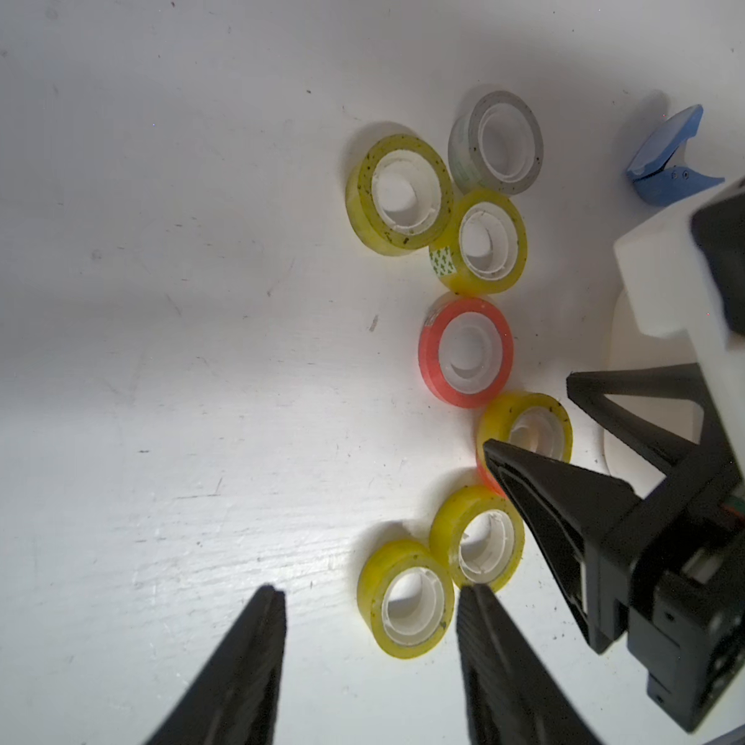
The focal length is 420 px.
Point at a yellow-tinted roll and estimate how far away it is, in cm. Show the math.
Pixel: (408, 622)
Edges: (379, 548), (433, 646)
Apparent size = sqrt((433 - 379)**2 + (646 - 548)**2) = 112 px
Actual size ~ 5.1 cm
Distance from the camera = focal length * actual size / apparent size = 420 * 5.1 / 112 = 19.1 cm
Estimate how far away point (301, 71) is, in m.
0.185
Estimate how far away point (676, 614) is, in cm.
10.7
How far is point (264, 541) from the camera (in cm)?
18.8
